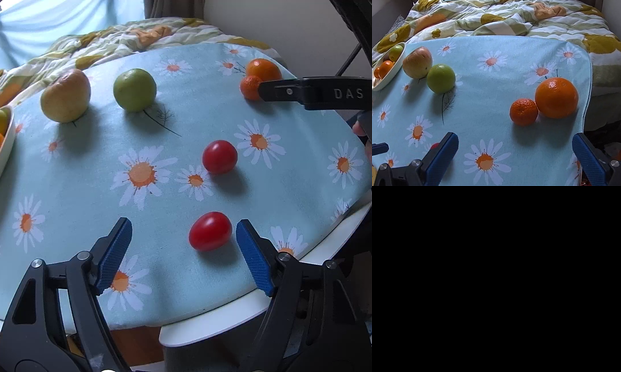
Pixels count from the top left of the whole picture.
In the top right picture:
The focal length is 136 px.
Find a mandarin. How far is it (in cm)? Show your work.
Position in the image: (524, 111)
Endpoints: (509, 112), (538, 112)
Size in the image = 538 − 509 = 29 px
Real size ≈ 3.7 cm
Distance = focal length × real size / size in the image = 136 × 3.7 / 29 = 17.4 cm
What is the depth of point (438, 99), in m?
0.23
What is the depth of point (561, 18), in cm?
69.4
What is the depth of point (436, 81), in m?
0.20
